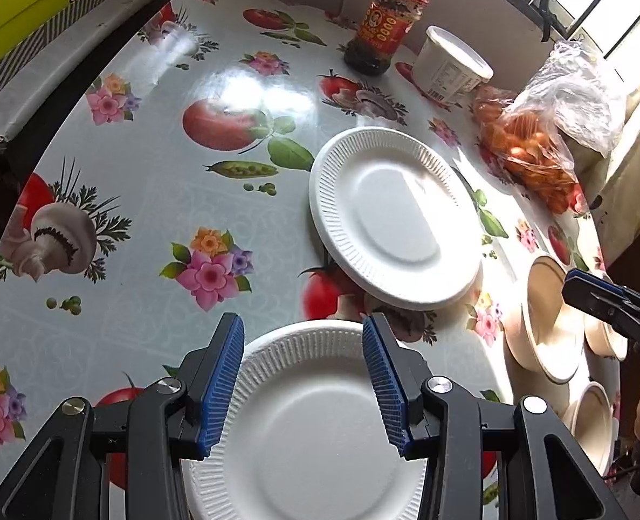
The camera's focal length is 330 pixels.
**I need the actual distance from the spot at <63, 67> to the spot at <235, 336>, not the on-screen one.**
about 36cm

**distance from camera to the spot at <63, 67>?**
about 23cm

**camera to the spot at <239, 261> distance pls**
about 22cm

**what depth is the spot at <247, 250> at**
about 22cm

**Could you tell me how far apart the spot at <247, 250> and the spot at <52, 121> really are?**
about 29cm

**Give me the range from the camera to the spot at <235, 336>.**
about 11cm

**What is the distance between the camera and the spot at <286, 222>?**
about 24cm

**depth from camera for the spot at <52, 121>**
about 26cm

